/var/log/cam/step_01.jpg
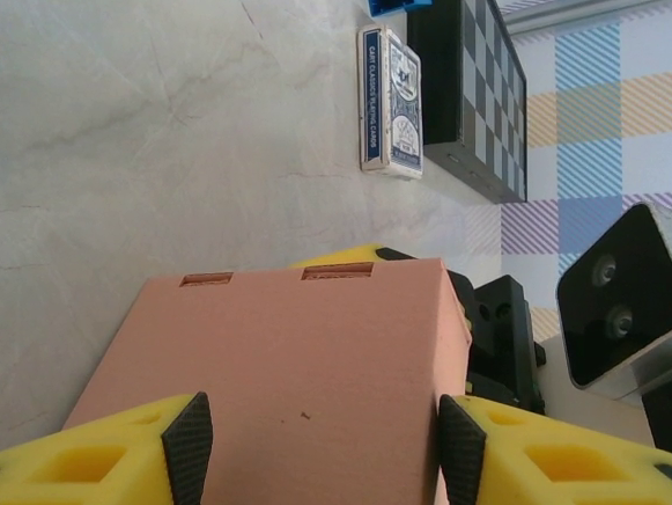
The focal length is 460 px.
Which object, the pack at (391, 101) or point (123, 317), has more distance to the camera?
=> pack at (391, 101)
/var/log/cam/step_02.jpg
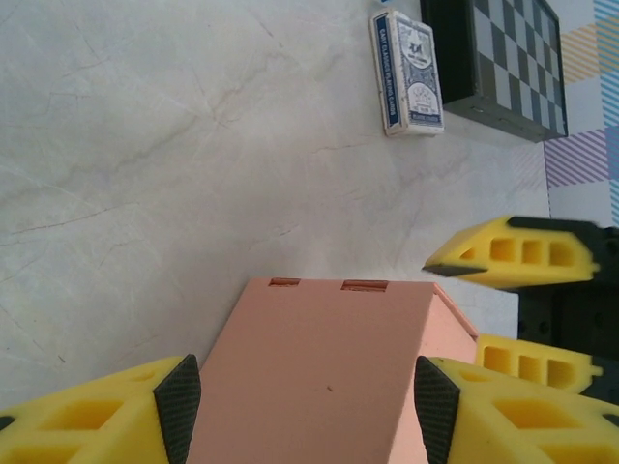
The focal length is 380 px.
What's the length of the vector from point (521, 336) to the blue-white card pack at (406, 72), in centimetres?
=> 20
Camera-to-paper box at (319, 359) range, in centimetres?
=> 13
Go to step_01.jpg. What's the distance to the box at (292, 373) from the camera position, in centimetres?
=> 10
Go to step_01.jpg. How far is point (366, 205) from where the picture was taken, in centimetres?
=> 30
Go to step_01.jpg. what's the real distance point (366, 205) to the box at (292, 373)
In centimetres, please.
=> 21
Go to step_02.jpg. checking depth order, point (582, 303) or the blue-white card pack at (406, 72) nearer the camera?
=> point (582, 303)
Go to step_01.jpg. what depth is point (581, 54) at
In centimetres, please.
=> 72
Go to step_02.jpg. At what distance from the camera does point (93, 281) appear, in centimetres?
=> 15
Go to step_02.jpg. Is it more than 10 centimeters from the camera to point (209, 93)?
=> yes
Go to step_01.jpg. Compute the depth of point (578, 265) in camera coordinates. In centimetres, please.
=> 14
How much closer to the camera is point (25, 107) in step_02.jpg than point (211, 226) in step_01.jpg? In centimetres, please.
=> 5
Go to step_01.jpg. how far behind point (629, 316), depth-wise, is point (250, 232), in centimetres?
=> 8
